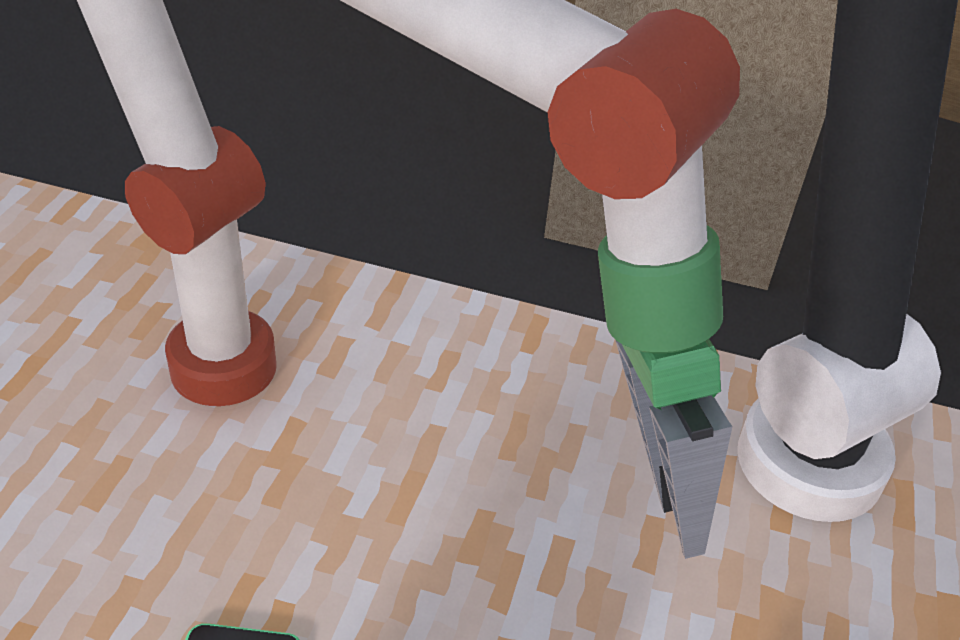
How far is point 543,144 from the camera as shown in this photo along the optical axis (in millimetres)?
2723

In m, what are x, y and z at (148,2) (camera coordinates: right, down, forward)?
(-0.196, -0.188, 0.610)

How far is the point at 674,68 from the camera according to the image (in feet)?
1.403

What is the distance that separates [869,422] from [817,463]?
0.217ft

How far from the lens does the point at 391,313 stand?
86.6 centimetres

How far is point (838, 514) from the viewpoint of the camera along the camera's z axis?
0.724 m

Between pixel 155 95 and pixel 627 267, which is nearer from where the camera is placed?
pixel 627 267

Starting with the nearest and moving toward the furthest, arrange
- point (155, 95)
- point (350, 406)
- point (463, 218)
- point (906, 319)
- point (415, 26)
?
point (415, 26) → point (155, 95) → point (906, 319) → point (350, 406) → point (463, 218)

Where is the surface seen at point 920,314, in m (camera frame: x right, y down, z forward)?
(0.988, -0.012, 2.312)

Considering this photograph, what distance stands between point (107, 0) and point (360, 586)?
0.392 m

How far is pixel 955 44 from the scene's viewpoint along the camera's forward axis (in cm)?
281.5

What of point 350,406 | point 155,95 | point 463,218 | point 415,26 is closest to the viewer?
point 415,26

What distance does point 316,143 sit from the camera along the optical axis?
2.661 m

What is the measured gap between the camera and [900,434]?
0.800 metres

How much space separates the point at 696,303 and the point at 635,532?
0.280m

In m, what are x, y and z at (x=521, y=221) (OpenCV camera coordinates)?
(0.100, -0.236, 2.472)

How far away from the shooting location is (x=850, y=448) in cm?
71.0

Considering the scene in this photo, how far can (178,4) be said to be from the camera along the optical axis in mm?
3168

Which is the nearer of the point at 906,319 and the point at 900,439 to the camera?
the point at 906,319

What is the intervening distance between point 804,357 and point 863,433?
0.206ft

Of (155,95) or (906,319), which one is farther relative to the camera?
(906,319)

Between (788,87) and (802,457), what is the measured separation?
1444 mm

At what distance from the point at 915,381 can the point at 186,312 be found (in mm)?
504
